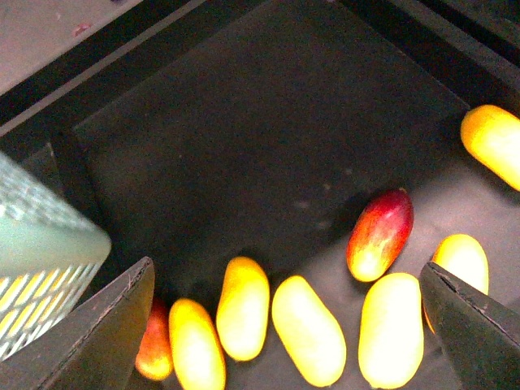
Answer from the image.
From the wrist camera view, is the mango on the gripper's left side? (yes/no)
no
How far in front of the tool tip does the mango sit along the gripper's axis, ignoring sideways offset, in mm? Reply in plain English.
The mango: 221 millimeters.
